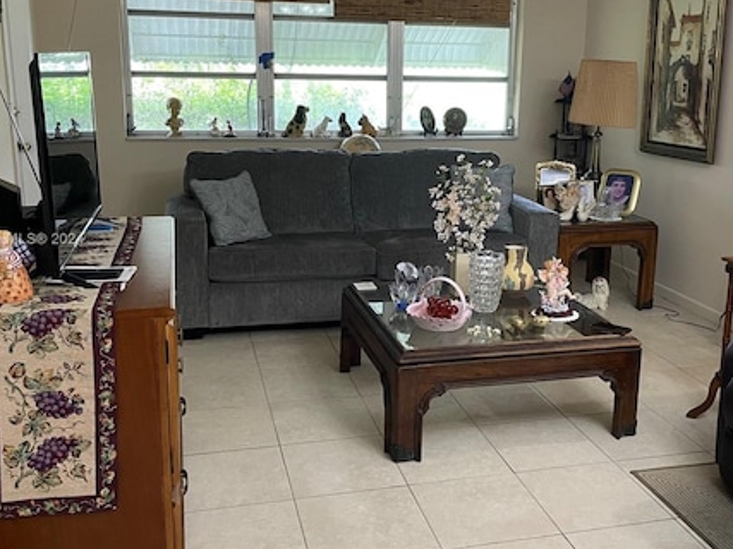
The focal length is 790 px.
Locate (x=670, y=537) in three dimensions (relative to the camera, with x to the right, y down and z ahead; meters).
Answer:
(0.96, 0.83, 2.45)

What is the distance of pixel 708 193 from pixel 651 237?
0.42 metres

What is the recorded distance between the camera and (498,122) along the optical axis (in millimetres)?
5977

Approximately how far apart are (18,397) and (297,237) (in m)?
2.54

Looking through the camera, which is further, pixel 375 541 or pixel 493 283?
pixel 493 283

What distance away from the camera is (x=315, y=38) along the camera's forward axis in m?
5.53

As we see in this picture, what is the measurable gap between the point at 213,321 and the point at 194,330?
0.11 metres

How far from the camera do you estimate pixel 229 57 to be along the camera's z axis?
17.9 feet

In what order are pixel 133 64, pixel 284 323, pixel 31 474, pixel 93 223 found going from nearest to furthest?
pixel 31 474 → pixel 93 223 → pixel 284 323 → pixel 133 64

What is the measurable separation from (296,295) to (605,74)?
7.20ft

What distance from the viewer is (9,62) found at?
4.15 meters

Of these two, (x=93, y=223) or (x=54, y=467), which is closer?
(x=54, y=467)

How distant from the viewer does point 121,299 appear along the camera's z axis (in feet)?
6.73

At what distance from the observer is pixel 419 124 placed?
5.87 meters

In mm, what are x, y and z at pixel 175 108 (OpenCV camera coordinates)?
(-1291, -1129, 5383)

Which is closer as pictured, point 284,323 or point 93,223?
point 93,223

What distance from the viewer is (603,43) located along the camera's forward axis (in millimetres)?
5545

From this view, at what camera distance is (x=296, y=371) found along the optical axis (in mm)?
3795

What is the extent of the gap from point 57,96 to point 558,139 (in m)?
4.13

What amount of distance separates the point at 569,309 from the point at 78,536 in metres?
1.99

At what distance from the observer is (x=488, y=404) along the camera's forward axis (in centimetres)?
343

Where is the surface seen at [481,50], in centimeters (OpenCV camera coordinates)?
(87, -170, 584)

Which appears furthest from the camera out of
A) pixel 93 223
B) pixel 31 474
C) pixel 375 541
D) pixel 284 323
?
pixel 284 323
